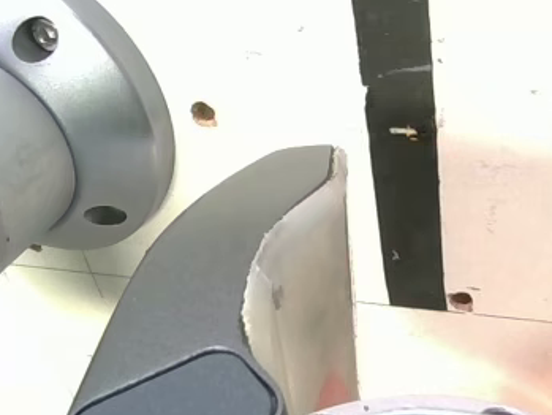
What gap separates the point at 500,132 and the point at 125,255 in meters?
0.15

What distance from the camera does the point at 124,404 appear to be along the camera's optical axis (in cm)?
7.1

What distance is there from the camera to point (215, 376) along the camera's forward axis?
0.234ft

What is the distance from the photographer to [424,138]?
0.17 metres

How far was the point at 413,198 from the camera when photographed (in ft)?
0.61

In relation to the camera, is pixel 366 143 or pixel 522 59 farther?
pixel 366 143

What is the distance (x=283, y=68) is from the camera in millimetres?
176

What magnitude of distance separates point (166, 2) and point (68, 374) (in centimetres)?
21.0

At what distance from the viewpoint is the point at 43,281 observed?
0.907 ft

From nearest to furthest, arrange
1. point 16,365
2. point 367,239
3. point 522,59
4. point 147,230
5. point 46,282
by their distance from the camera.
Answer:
point 522,59 → point 367,239 → point 147,230 → point 46,282 → point 16,365

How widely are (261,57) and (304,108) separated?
0.02 metres

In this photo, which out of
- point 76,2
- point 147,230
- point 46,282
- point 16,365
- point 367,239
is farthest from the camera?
point 16,365

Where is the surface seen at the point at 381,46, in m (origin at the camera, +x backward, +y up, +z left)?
(-0.162, 0.042, -0.028)

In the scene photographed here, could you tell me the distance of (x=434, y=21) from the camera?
15.3cm

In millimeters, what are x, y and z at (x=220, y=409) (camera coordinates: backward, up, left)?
(-68, -22, 6)

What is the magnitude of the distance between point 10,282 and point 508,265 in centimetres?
21.5

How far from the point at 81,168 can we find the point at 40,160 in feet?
0.05

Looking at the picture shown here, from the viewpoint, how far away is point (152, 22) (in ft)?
0.60

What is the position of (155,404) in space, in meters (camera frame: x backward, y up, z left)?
(-0.070, -0.022, 0.013)

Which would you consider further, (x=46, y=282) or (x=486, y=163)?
(x=46, y=282)

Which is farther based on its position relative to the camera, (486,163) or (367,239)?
(367,239)

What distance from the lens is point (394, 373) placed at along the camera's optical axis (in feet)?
0.77

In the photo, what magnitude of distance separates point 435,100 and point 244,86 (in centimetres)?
5.6
